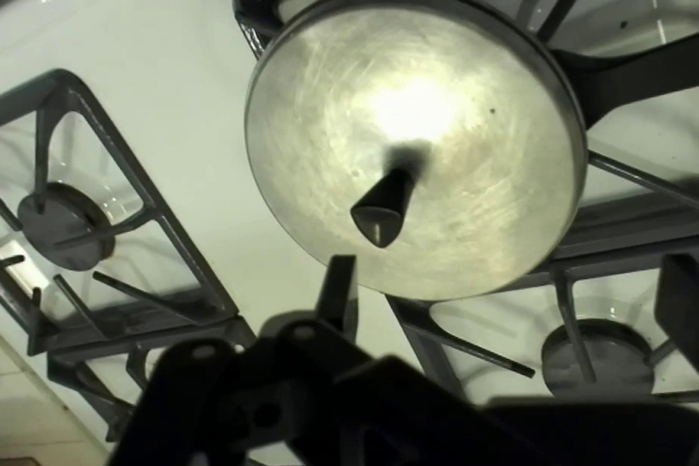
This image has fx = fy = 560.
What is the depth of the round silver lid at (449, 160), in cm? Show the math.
True span: about 15.1 cm
Edges: (263, 55), (566, 226)
Span in the image = sqrt((566 - 263)^2 + (226 - 55)^2) = 348 px
Depth = focal length * true span / span in the image = 560 * 15.1 / 348 = 24.3 cm
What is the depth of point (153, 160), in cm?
42.5
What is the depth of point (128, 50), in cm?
37.7
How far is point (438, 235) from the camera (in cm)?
26.4
